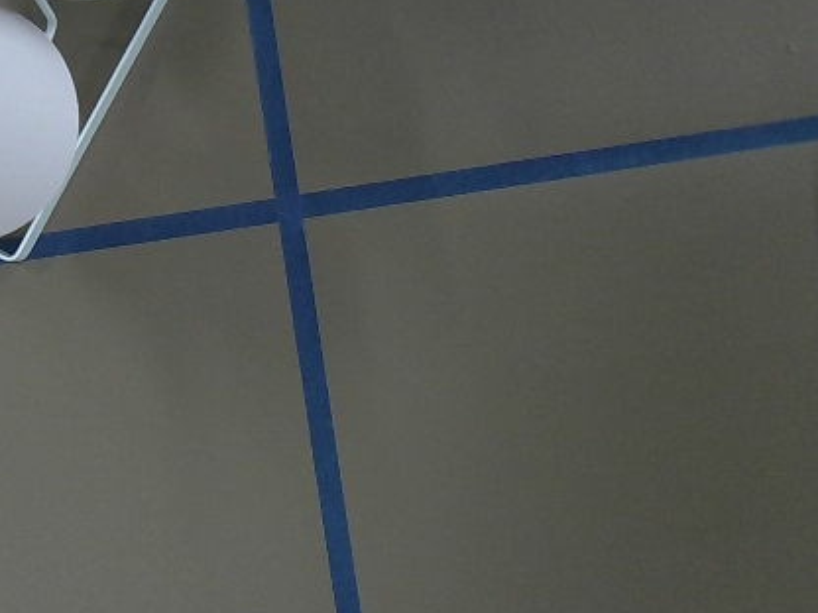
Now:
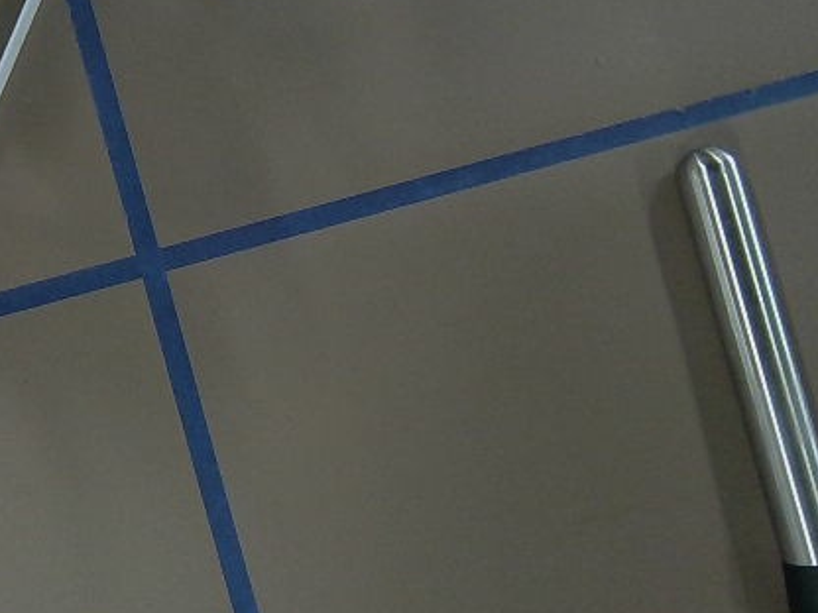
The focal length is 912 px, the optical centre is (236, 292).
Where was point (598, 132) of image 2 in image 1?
[779, 124]
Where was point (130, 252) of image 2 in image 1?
[270, 194]
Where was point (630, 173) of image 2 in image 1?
[807, 172]
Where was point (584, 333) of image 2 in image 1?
[734, 334]
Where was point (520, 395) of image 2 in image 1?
[655, 391]
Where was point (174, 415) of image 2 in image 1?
[294, 365]
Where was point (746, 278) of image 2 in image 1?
out of view
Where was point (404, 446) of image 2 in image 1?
[526, 427]
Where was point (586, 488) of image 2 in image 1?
[712, 495]
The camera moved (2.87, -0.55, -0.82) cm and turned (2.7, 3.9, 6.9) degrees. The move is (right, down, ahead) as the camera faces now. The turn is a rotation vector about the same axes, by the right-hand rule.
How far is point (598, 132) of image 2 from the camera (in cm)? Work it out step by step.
In image 1: (779, 124)
Lens distortion: small
Corrected for the turn = (779, 124) rotated by (-2.7, -3.9, -6.9) degrees = (674, 116)
Shift in x = 674 − 598 = 76 px
Pixels from centre = 674 − 236 = 438 px
Depth = (focal length × move right − pixels from centre × move ahead) / shift = (912 × 2.87 − 438 × (-0.82)) / 76 = (2617.44 − (-359.16)) / 76 = 2976.6 / 76 = 39.2 cm
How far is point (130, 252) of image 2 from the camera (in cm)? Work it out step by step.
In image 1: (270, 194)
Lens distortion: small
Corrected for the turn = (270, 194) rotated by (-2.7, -3.9, -6.9) degrees = (199, 238)
Shift in x = 199 − 130 = 69 px
Pixels from centre = 199 − 236 = -37 px
Depth = (focal length × move right − pixels from centre × move ahead) / shift = (912 × 2.87 − (-37) × (-0.82)) / 69 = (2617.44 − 30.34) / 69 = 2587.1 / 69 = 37.5 cm
